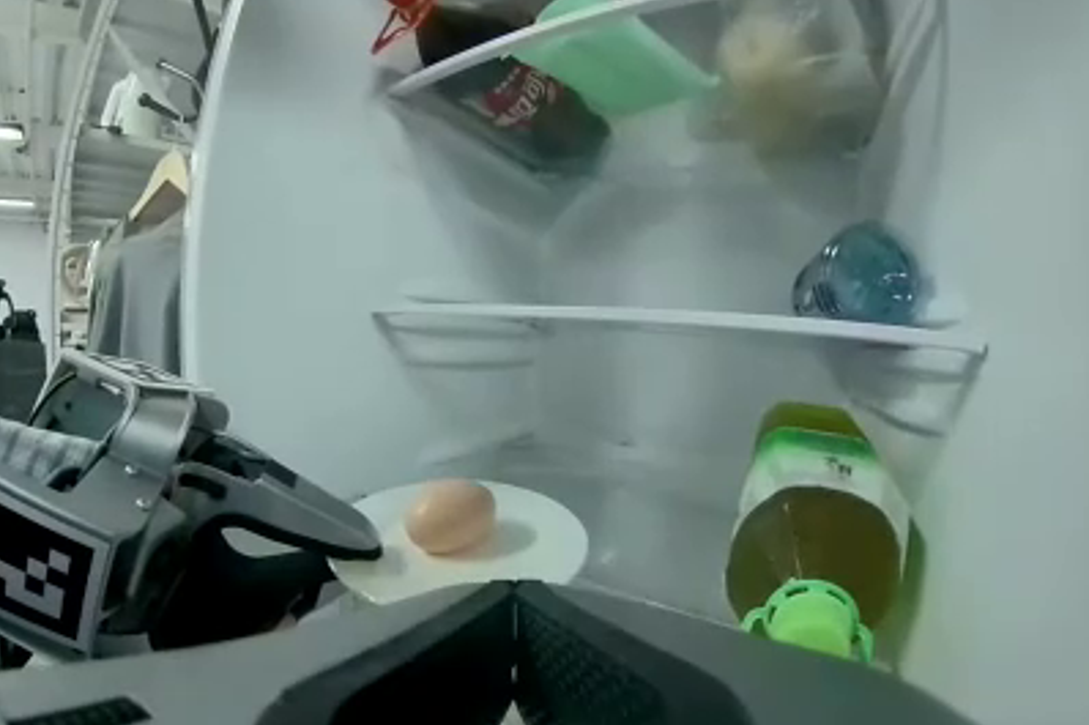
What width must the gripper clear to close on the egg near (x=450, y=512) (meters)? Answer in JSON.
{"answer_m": 0.049}
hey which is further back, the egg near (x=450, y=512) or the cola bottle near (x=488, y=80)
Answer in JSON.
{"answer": "cola bottle"}
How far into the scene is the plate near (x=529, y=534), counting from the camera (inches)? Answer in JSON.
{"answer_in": 9.3}
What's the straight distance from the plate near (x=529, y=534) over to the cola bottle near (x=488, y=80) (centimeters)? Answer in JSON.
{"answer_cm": 36.7}
